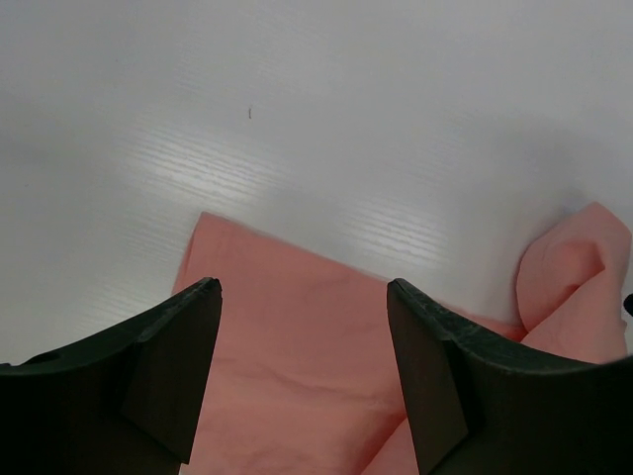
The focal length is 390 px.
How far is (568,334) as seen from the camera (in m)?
0.270

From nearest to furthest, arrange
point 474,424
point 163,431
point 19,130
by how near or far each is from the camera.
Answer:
point 474,424, point 163,431, point 19,130

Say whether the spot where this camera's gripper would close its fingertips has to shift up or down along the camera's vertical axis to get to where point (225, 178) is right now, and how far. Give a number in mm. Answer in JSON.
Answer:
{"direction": "up", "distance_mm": 62}

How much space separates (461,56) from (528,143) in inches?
3.40

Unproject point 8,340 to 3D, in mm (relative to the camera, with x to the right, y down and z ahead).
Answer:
(-214, 67, 263)

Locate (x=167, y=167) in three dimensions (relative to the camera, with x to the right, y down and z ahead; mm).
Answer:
(-106, -52, 268)

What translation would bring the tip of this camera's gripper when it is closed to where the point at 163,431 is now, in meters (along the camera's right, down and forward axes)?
(-0.033, 0.031, -0.053)

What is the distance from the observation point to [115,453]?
0.075 m

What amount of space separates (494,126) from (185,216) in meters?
0.242

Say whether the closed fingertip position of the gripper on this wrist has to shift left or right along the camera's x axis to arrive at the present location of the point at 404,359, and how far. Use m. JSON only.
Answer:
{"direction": "right", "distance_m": 0.034}

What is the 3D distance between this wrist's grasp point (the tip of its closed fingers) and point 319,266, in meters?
0.139

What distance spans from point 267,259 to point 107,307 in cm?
11.7

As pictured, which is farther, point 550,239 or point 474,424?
point 550,239

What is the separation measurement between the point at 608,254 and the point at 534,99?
13.1 centimetres

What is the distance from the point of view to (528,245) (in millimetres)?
311

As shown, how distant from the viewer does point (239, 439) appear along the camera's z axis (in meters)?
0.289

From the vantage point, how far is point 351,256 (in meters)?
0.291

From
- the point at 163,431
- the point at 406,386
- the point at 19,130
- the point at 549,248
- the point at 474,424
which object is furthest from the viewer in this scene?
the point at 549,248

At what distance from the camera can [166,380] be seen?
9.9cm

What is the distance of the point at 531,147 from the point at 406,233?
123 mm

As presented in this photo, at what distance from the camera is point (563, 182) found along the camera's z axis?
31.0 cm

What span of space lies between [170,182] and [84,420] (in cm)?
22.6

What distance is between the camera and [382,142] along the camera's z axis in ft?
0.943

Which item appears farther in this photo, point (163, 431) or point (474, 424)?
point (163, 431)

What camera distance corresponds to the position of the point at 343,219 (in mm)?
288

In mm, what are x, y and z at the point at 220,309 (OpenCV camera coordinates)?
(-39, 26, 153)

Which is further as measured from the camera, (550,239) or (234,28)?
(550,239)
